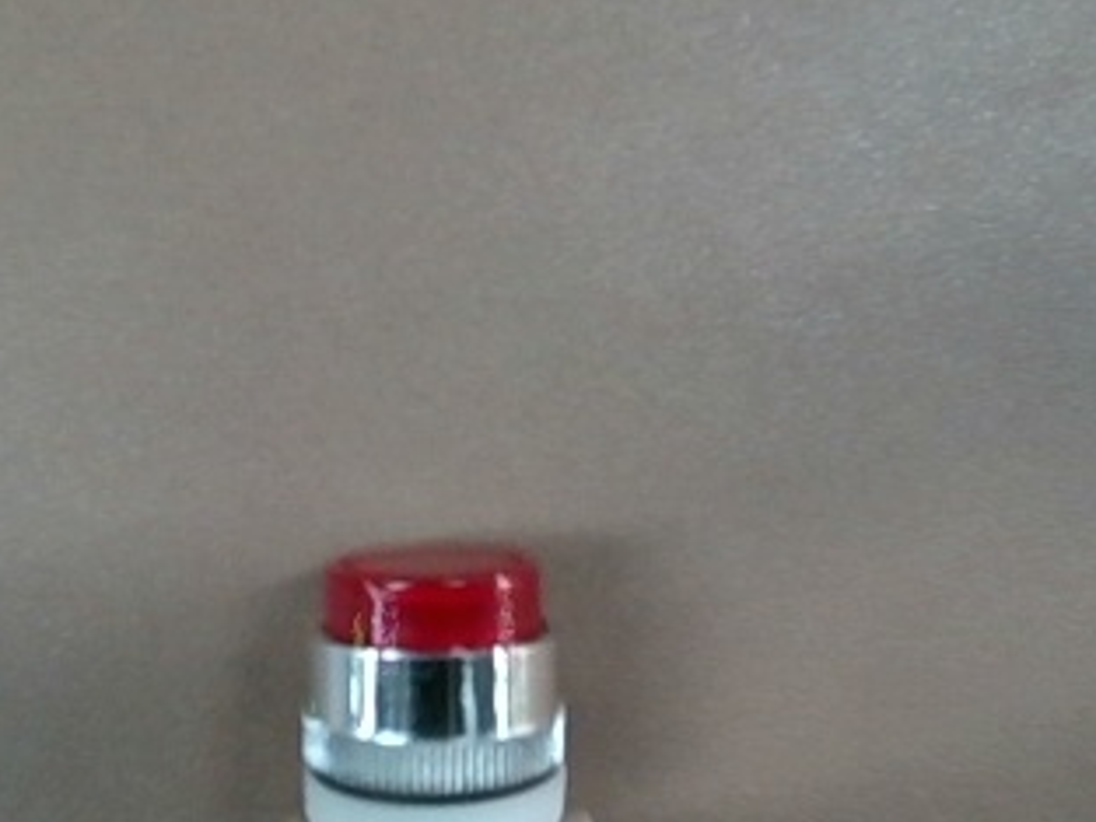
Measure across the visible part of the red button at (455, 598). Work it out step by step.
Actual size ≈ 2.3 cm
Edges: (327, 598), (540, 598)
Size in the image = 540 − 327 = 213 px
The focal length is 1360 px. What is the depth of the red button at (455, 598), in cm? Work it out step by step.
Distance from the camera = focal length × actual size / size in the image = 1360 × 2.3 / 213 = 14.7 cm
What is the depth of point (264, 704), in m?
0.159
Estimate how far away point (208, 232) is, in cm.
15.6
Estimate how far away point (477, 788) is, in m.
0.140
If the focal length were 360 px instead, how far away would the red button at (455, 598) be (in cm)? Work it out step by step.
Distance from the camera = focal length × actual size / size in the image = 360 × 2.3 / 213 = 3.9 cm
